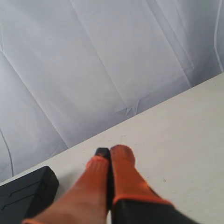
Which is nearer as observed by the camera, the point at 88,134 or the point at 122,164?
the point at 122,164

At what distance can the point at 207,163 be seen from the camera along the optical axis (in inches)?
15.87

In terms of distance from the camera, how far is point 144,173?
0.455m

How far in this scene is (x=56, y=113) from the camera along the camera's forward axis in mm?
720

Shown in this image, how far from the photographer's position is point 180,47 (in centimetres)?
69.5

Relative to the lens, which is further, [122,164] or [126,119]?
[126,119]

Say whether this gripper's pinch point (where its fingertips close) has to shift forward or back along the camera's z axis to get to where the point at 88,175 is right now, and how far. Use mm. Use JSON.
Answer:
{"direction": "back", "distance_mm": 34}

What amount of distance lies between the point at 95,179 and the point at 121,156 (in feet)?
0.072

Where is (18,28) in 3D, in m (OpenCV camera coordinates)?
(-0.251, -0.225, 0.612)

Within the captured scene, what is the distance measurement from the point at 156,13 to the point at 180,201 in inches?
19.87

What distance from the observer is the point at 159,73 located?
0.715 meters

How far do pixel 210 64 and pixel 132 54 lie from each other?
0.841ft

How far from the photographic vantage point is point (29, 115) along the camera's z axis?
2.352 ft

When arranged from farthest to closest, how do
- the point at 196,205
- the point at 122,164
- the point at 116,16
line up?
the point at 116,16 > the point at 196,205 > the point at 122,164

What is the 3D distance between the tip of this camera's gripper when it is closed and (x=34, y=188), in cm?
42.0

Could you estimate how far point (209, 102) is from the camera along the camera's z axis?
1.843ft

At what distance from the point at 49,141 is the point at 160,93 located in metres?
0.390

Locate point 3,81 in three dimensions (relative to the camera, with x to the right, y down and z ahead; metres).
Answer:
(-0.314, -0.089, 0.669)

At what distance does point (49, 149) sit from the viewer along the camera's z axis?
0.762 m

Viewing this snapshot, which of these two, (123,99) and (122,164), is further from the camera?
(123,99)

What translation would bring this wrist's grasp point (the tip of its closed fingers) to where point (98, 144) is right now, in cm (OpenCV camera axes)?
(-3.8, 6.4, 52.8)

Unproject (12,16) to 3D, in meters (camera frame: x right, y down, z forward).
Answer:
(-0.261, -0.251, 0.597)

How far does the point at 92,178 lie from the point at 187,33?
0.691 meters

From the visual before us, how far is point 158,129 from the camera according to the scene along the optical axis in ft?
1.861

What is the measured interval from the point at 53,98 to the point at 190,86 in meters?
0.434

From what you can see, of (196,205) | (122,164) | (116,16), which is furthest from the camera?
(116,16)

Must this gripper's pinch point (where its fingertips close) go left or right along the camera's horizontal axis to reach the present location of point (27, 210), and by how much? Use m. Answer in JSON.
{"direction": "left", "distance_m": 0.154}
